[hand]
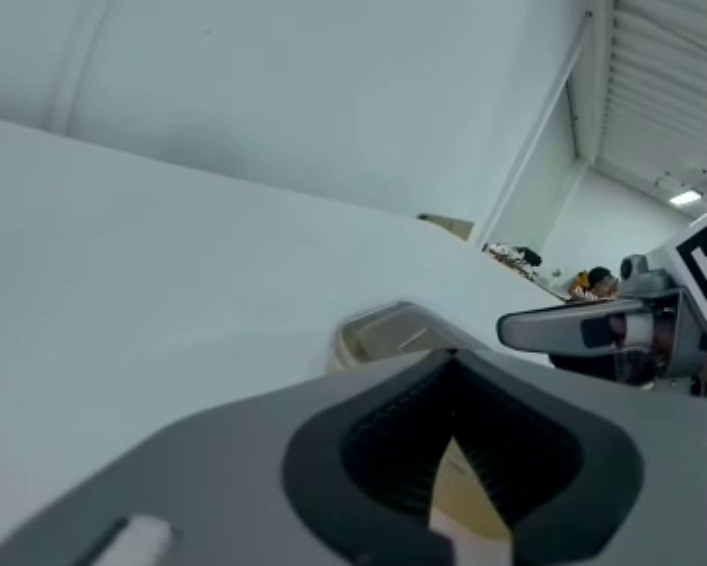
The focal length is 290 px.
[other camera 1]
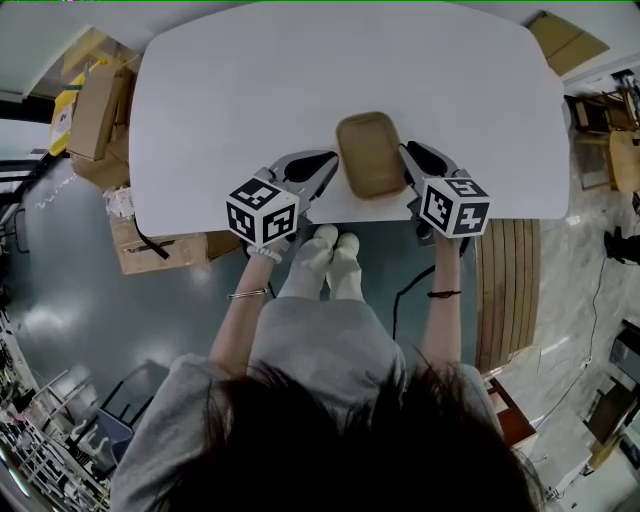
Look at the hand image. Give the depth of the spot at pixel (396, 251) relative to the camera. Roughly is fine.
Roughly 0.55 meters.

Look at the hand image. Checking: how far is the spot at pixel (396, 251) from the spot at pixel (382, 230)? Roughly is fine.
Roughly 0.08 meters.

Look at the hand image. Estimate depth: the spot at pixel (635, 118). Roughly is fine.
Roughly 2.02 meters.

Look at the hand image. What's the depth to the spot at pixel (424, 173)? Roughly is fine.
Roughly 1.01 meters.

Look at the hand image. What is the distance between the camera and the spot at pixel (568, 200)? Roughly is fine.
Roughly 4.13 meters.

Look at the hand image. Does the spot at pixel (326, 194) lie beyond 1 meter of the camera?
No.

